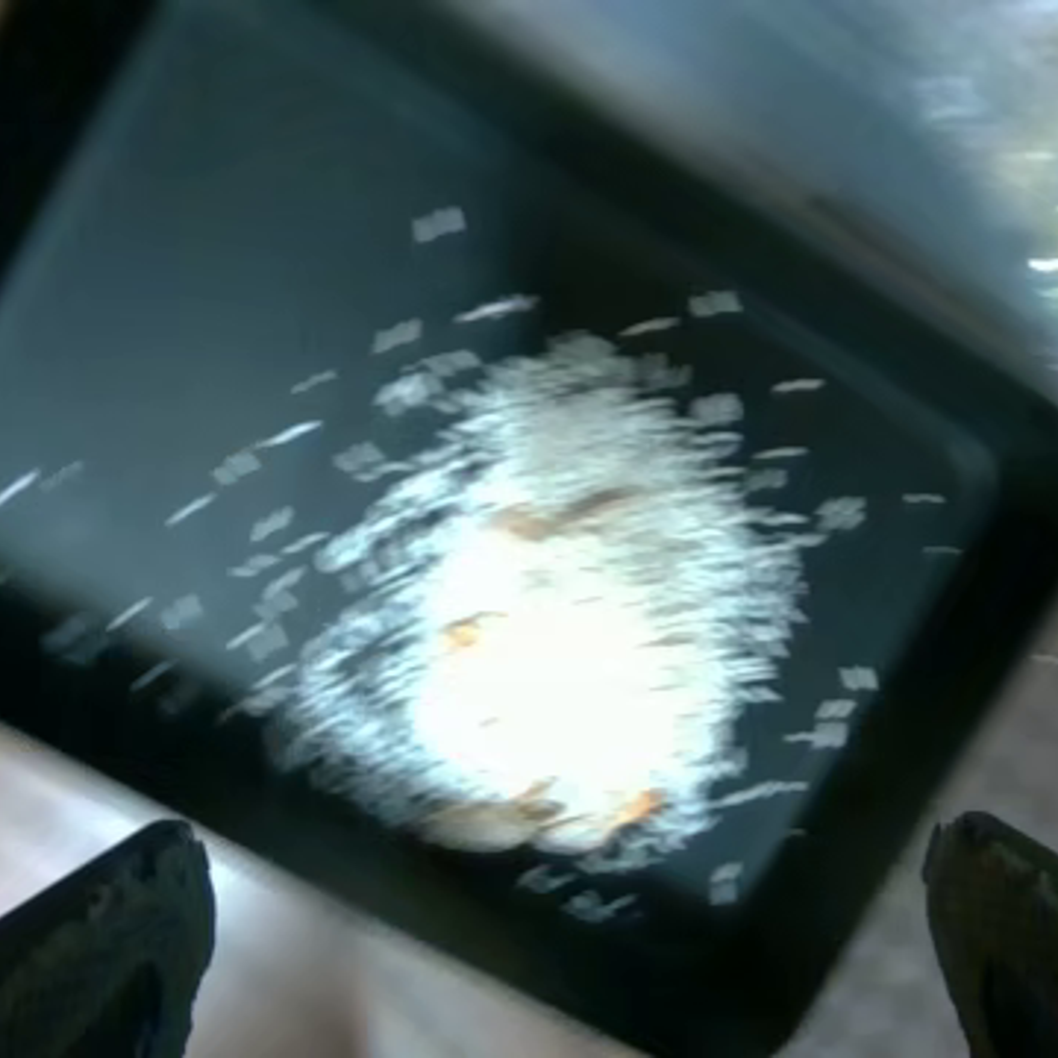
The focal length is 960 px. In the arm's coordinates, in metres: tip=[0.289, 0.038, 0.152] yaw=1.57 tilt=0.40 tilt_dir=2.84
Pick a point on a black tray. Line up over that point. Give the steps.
Black tray: pixel (148, 254)
Going straight down, the gripper lands at: (483, 612)
Offset right in the image ~ -0.084 m
Offset up in the image ~ 0.091 m
Image right, in the arm's axes = (cos(yaw), sin(yaw)) = (cos(1.57), sin(1.57)) = (0.001, 1.000)
Image up, in the arm's axes = (-sin(yaw), cos(yaw)) = (-1.000, 0.001)
Move = offset right * image right + offset up * image up = -0.084 * (0.001, 1.000) + 0.091 * (-1.000, 0.001) = (-0.091, -0.084) m
Goal = tip + move = (0.289, 0.038) + (-0.091, -0.084) = (0.198, -0.046) m
Length of the move = sqrt((-0.091)**2 + (-0.084)**2) = 0.124 m
Lined up to begin with (within 0.02 m)? 0.124 >= 0.02, so no
